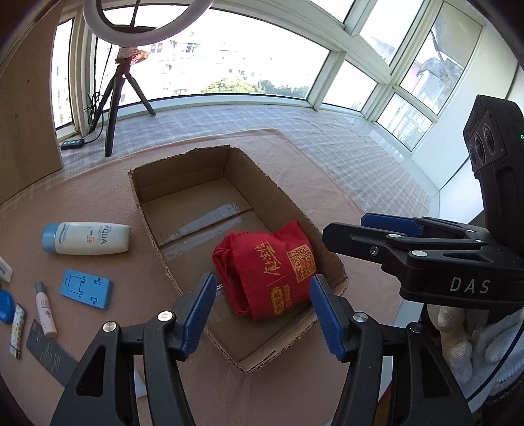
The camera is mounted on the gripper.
How wide is the red bag at (266, 271) from the gripper's point of view (inches)? Answer in JSON. -> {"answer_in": 4.3}
